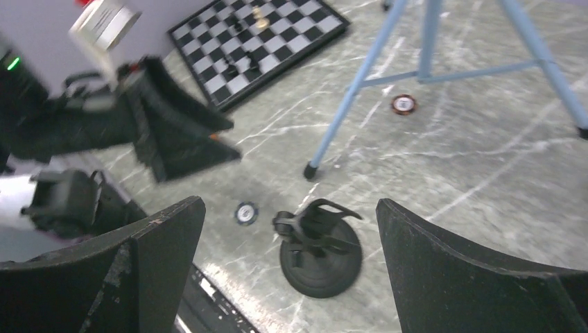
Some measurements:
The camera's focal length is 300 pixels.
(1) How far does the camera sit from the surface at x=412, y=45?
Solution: 54.0 cm
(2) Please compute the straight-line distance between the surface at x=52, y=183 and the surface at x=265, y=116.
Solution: 33.1 cm
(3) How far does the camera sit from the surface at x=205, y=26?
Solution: 68.7 cm
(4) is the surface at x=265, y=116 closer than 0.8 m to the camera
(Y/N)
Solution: Y
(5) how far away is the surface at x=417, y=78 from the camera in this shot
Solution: 44.8 cm
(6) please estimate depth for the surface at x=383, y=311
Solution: 37.4 cm
